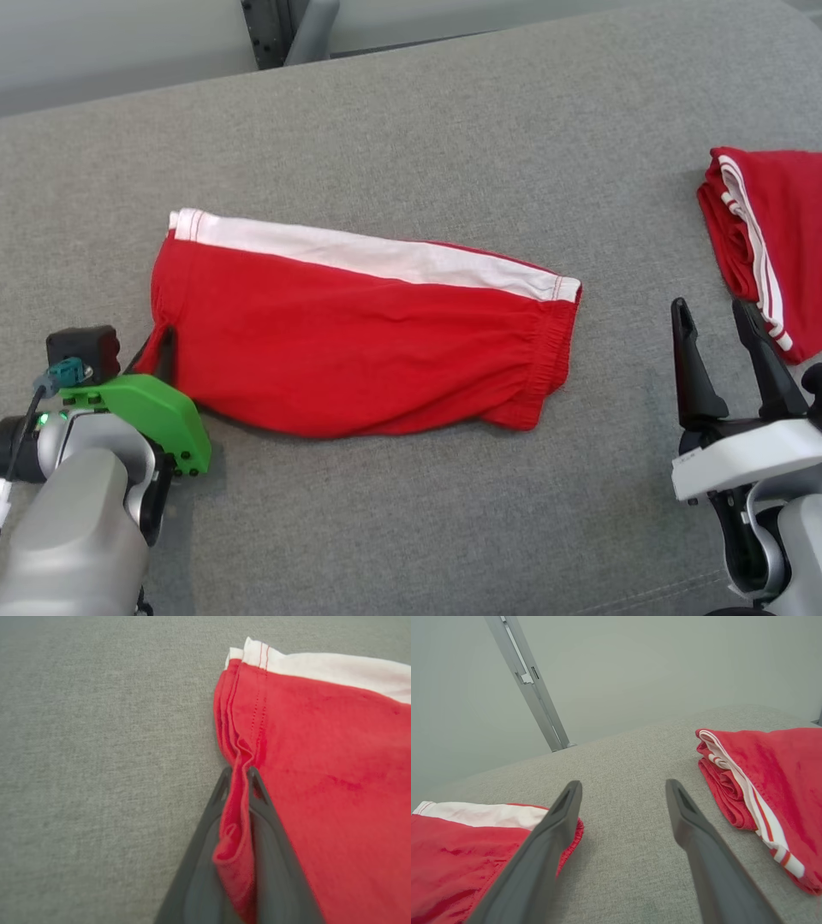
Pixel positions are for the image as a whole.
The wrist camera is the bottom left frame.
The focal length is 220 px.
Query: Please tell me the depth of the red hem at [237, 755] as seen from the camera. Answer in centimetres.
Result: Approx. 10.0 centimetres.
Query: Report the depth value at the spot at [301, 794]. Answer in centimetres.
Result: Approx. 9.4 centimetres.
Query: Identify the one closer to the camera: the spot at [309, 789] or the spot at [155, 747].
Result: The spot at [309, 789].
